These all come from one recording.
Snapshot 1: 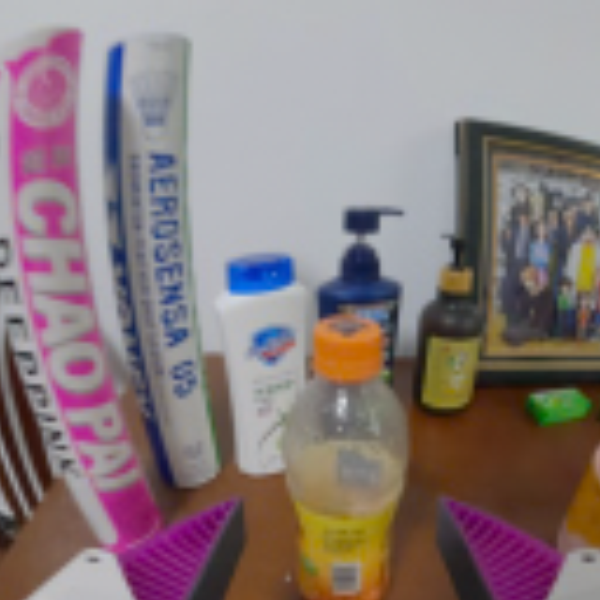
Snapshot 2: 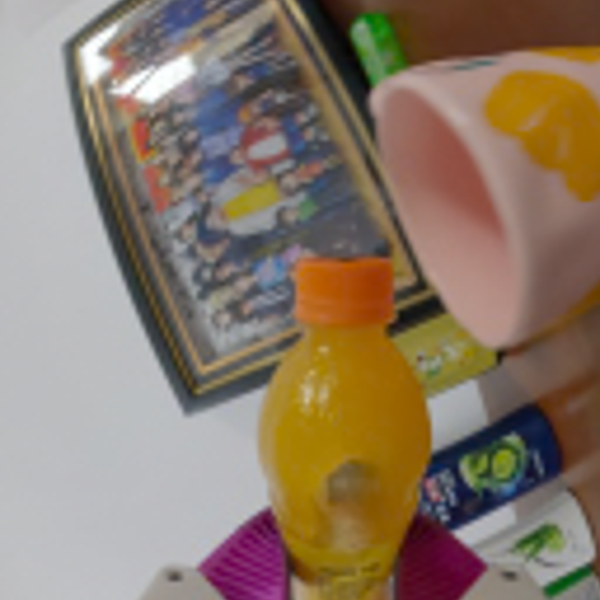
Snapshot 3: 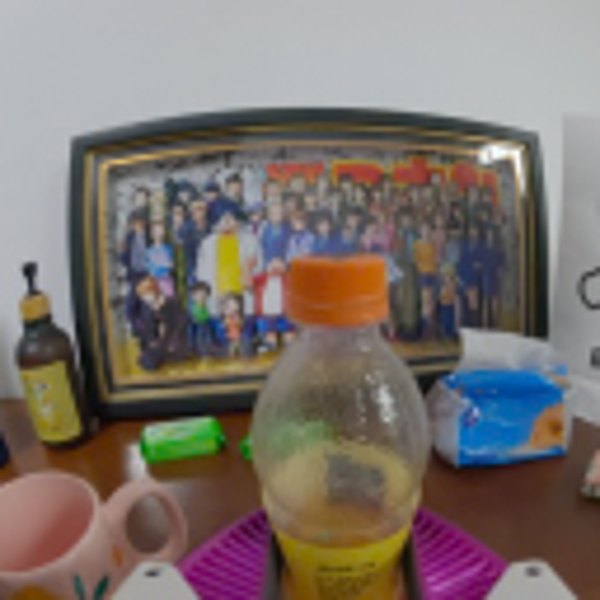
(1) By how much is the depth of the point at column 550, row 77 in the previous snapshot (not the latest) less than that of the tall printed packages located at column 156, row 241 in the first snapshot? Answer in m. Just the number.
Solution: 0.206
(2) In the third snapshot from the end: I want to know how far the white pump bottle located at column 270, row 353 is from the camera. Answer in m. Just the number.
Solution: 0.339
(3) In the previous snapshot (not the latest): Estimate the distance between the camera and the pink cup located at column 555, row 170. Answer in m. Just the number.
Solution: 0.077
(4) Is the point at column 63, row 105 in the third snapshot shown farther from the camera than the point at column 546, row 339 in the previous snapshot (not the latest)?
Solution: yes
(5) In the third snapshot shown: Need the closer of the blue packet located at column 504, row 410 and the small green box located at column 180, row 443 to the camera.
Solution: blue packet
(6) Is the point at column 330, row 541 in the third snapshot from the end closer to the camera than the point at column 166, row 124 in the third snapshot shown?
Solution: yes
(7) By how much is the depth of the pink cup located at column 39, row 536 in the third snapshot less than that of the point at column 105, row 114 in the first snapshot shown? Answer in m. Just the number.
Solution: 0.064
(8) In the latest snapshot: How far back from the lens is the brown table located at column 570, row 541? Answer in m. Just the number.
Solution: 0.215
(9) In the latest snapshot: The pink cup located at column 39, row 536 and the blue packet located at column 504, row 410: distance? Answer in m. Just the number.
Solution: 0.389
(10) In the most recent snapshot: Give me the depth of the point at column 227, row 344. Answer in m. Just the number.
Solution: 0.475
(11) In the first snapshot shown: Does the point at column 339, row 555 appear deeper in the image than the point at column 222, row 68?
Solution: no
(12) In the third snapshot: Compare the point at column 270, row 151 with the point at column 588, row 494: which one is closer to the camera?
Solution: point at column 588, row 494
